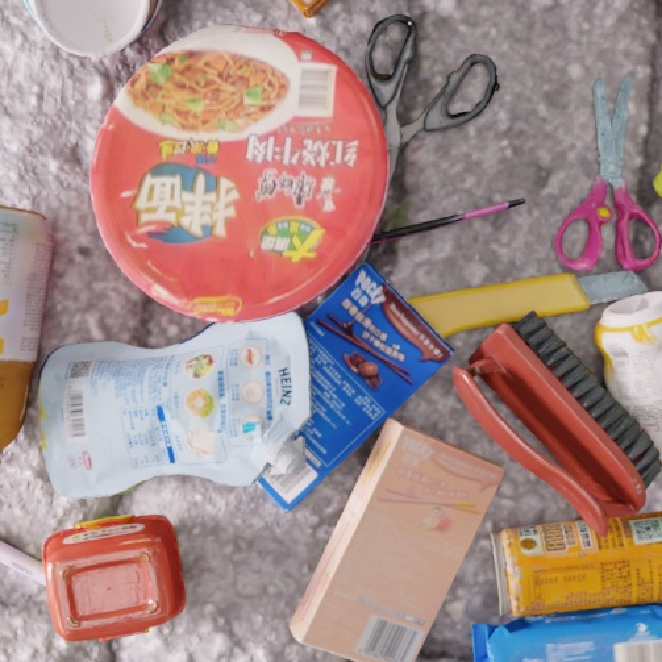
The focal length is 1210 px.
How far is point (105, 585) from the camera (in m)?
0.755
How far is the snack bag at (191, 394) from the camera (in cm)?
79.6
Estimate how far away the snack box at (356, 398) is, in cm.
80.4
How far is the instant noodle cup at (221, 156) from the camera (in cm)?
78.5
